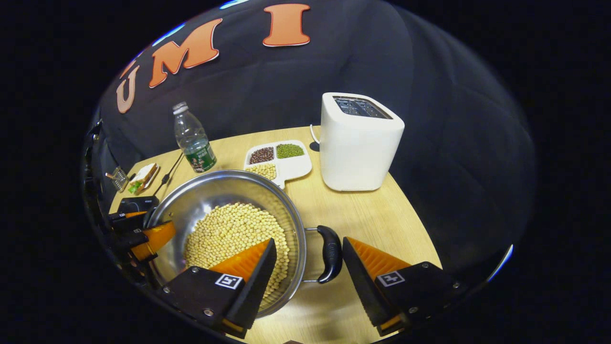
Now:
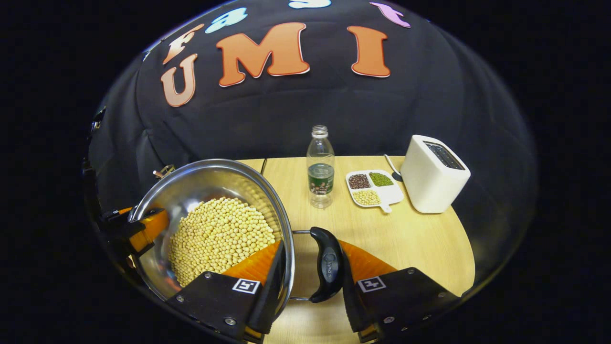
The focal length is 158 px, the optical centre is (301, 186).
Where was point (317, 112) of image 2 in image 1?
[232, 91]
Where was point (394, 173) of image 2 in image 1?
[314, 142]
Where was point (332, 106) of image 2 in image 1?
[245, 83]
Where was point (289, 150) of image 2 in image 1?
[212, 135]
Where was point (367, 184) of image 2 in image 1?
[270, 157]
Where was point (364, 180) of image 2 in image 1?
[268, 154]
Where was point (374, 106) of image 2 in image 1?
[293, 74]
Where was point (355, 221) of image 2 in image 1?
hidden
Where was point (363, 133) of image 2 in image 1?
[285, 105]
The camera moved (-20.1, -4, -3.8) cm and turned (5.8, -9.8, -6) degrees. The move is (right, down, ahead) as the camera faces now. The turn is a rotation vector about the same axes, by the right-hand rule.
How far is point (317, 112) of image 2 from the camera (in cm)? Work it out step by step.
Match in image 1: (232, 91)
Lens distortion: too large to triangulate
Depth by eye: about 55.3 cm
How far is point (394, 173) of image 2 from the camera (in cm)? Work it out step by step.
Match in image 1: (314, 142)
Lens distortion: too large to triangulate
Depth by eye: about 47.7 cm
